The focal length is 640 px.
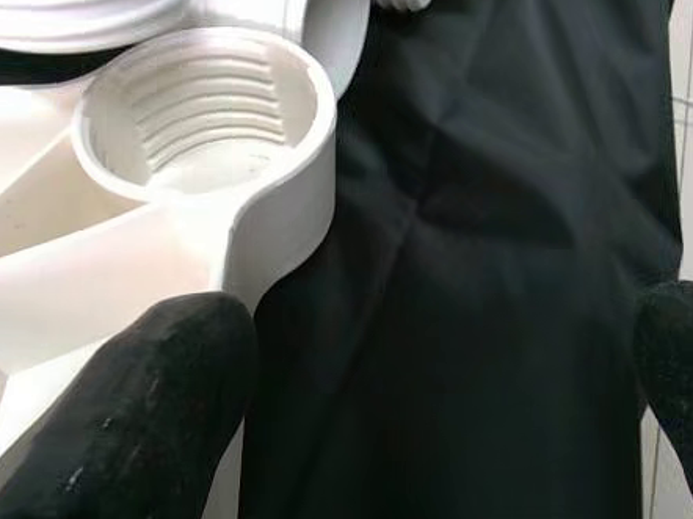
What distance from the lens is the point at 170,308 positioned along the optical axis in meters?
0.091

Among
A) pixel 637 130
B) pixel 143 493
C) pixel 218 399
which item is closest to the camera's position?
pixel 143 493

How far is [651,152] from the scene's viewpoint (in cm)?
19.7

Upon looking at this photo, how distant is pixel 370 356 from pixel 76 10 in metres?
0.096

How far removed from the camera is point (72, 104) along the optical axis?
0.164 metres

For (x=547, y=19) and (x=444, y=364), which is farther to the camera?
(x=547, y=19)

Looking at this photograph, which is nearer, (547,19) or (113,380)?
(113,380)

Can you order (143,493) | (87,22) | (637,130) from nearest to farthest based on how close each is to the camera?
(143,493), (87,22), (637,130)

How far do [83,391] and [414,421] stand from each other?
90 millimetres

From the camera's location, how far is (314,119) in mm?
150

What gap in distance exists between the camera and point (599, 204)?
0.182 m

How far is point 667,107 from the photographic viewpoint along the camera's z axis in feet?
0.700

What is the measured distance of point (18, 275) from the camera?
0.133 m

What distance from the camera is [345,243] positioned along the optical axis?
171 mm

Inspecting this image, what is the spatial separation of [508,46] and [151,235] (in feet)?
0.491

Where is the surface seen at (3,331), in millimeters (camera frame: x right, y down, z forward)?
(-73, 15, 139)

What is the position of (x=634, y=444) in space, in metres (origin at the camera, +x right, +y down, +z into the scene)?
(0.066, 0.042, 0.140)

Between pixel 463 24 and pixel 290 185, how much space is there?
0.412 ft

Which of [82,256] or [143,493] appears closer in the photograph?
[143,493]

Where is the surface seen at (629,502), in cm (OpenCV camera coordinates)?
(6.1, 5.3, 13.2)

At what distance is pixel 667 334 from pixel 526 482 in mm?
58

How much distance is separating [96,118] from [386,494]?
0.107 meters

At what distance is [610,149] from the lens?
0.641 feet
